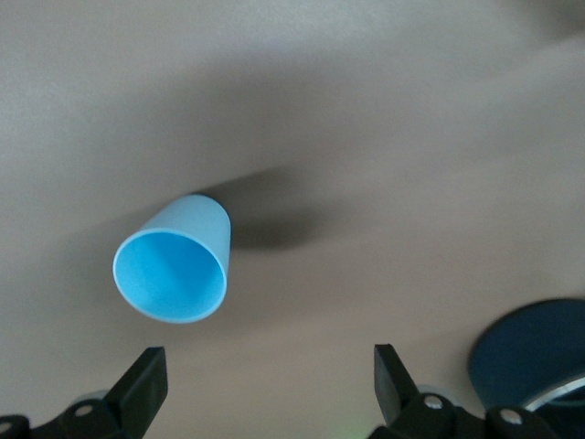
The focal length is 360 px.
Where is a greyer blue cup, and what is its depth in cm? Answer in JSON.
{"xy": [169, 269], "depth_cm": 29.1}
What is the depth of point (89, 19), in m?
0.239
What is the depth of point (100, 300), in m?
0.350
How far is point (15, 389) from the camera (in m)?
0.409
